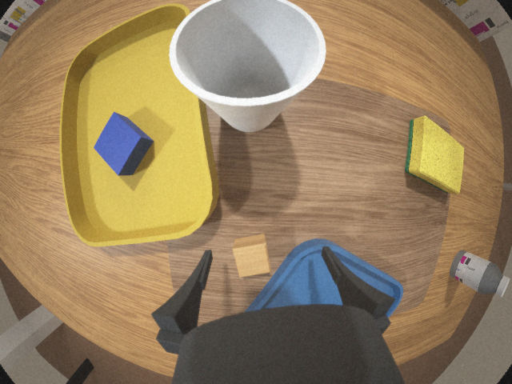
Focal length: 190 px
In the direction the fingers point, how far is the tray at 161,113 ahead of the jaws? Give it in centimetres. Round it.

~7 centimeters

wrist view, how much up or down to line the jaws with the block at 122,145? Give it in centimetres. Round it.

up by 7 centimeters

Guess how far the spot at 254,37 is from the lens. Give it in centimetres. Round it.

~10 centimeters

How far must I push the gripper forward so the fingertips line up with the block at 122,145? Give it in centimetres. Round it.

~4 centimeters

